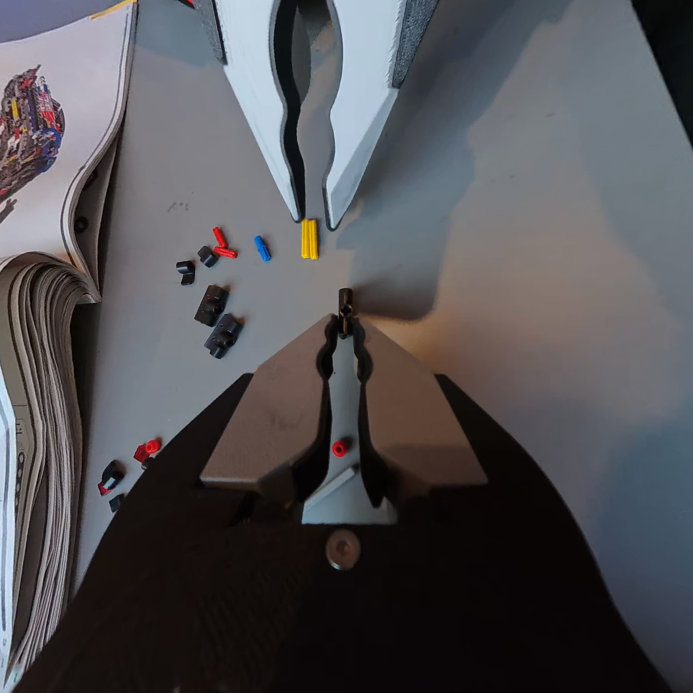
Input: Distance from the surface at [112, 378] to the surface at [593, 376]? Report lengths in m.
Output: 0.271 m.
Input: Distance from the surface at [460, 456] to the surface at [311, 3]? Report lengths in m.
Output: 0.298 m.
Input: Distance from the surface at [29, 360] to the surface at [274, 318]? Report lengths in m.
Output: 0.138 m.
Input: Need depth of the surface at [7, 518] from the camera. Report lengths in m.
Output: 0.154 m.
